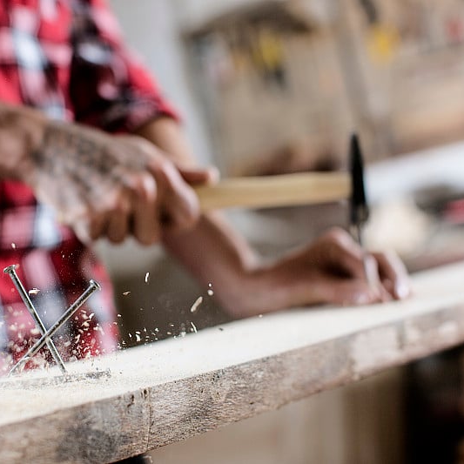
If I'm looking through this camera, how far away is the point at column 295, row 270? In centimetres, please. Tell me briefly.
98.0 centimeters or so.
For this image, determine the depth of the hammer at column 299, row 192. In centimetres, please. Answer in a sentence.
Its depth is about 98.1 centimeters.
Camera-to-point at column 413, row 324 range? In centimetres, please. Tell me briefly.
Roughly 78.1 centimeters.
